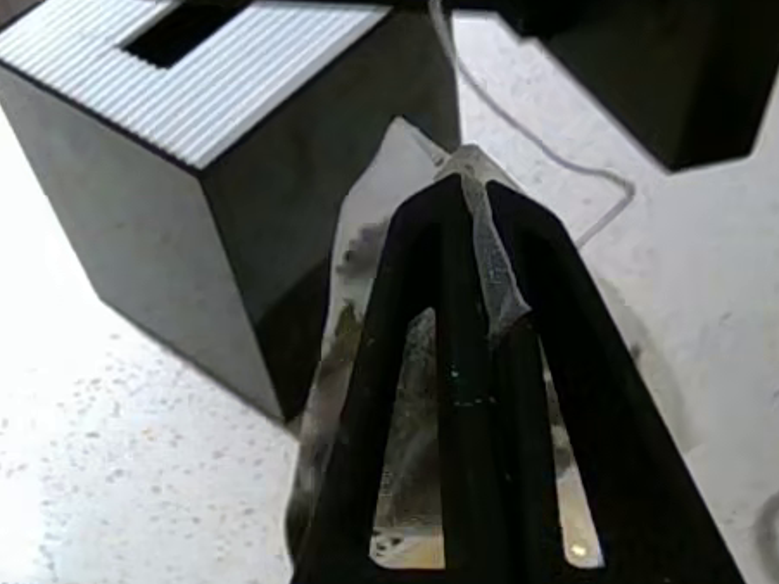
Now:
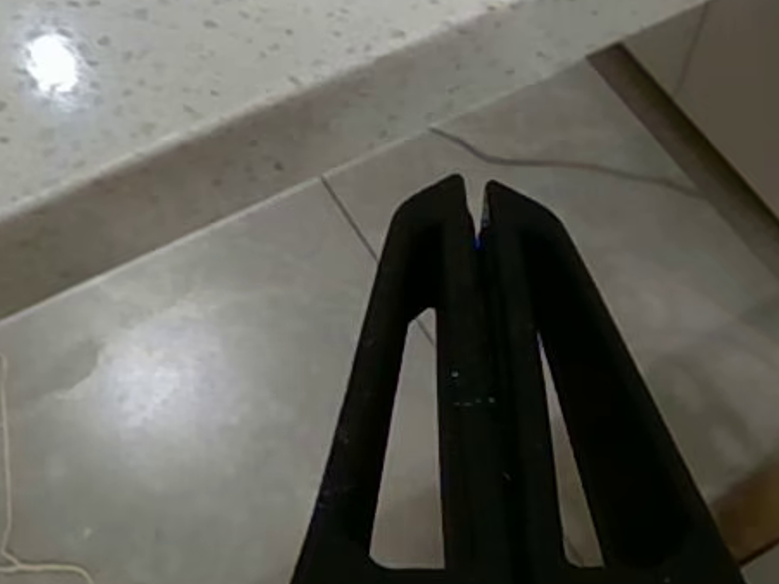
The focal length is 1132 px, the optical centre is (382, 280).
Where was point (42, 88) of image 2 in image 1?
out of view
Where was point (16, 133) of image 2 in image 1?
out of view
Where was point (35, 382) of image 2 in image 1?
out of view
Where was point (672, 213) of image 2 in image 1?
out of view
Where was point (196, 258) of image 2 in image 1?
out of view
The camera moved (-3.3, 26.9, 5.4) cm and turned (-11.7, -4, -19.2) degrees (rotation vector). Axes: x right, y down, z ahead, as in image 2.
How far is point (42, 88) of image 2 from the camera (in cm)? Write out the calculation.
Match in image 1: out of view, so can't triangulate
Estimated depth ≈ 28.7 cm
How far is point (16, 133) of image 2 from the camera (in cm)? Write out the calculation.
Match in image 1: out of view, so can't triangulate
Estimated depth ≈ 28.0 cm
